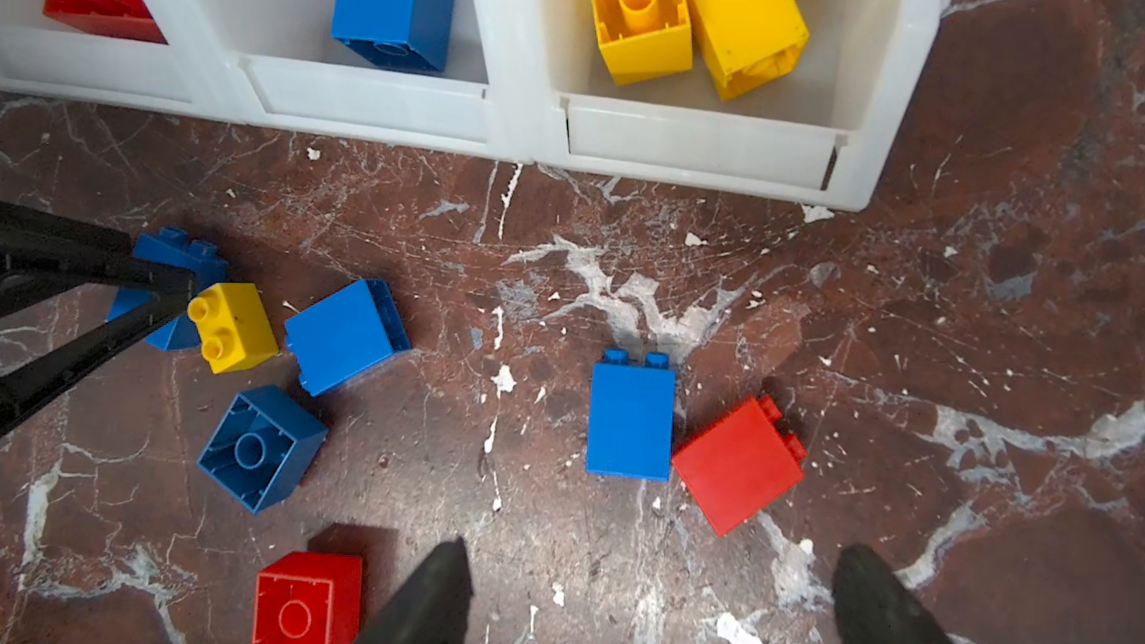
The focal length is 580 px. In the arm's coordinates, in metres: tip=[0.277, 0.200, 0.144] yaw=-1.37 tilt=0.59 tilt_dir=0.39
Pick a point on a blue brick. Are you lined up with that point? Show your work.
Blue brick: pixel (632, 420)
Spot straight below the gripper: (694, 414)
Offset right in the image: about -0.022 m
Offset up in the image: about 0.000 m
Image right, in the arm's axes = (cos(yaw), sin(yaw)) = (cos(-1.37), sin(-1.37)) = (0.199, -0.980)
Image up, in the arm's axes = (-sin(yaw), cos(yaw)) = (0.980, 0.199)
Move = offset right * image right + offset up * image up = -0.022 * (0.199, -0.980) + 0.000 * (0.980, 0.199) = (-0.004, 0.022) m
Goal = tip + move = (0.277, 0.200) + (-0.004, 0.022) = (0.273, 0.222) m
Length of the move = sqrt((-0.004)^2 + 0.022^2) = 0.022 m
Lined up (within 0.02 m)? 0.022 >= 0.02, so no
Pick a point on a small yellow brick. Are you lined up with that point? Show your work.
Small yellow brick: pixel (233, 326)
Spot straight below the gripper: (694, 414)
Offset right in the image: about -0.186 m
Offset up in the image: about 0.032 m
Image right, in the arm's axes = (cos(yaw), sin(yaw)) = (cos(-1.37), sin(-1.37)) = (0.199, -0.980)
Image up, in the arm's axes = (-sin(yaw), cos(yaw)) = (0.980, 0.199)
Move = offset right * image right + offset up * image up = -0.186 * (0.199, -0.980) + 0.032 * (0.980, 0.199) = (-0.006, 0.189) m
Goal = tip + move = (0.277, 0.200) + (-0.006, 0.189) = (0.271, 0.389) m
Length of the move = sqrt((-0.006)^2 + 0.189^2) = 0.189 m
Lined up (within 0.02 m)? 0.189 >= 0.02, so no
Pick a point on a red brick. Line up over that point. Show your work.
Red brick: pixel (737, 465)
Spot straight below the gripper: (694, 414)
Offset right in the image: about 0.017 m
Offset up in the image: about -0.014 m
Image right, in the arm's axes = (cos(yaw), sin(yaw)) = (cos(-1.37), sin(-1.37)) = (0.199, -0.980)
Image up, in the arm's axes = (-sin(yaw), cos(yaw)) = (0.980, 0.199)
Move = offset right * image right + offset up * image up = 0.017 * (0.199, -0.980) + (-0.014) * (0.980, 0.199) = (-0.010, -0.019) m
Goal = tip + move = (0.277, 0.200) + (-0.010, -0.019) = (0.267, 0.181) m
Length of the move = sqrt((-0.010)^2 + (-0.019)^2) = 0.021 m
Already lined up (within 0.02 m)? 0.021 >= 0.02, so no
